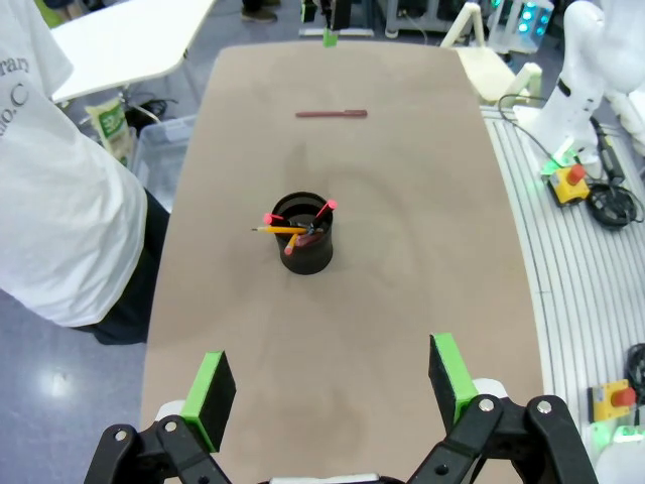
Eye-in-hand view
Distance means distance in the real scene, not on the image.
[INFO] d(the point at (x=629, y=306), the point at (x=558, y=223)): 27 centimetres
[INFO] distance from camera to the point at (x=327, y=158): 65 centimetres
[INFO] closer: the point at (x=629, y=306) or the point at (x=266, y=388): The point at (x=266, y=388)
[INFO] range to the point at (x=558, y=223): 73 centimetres
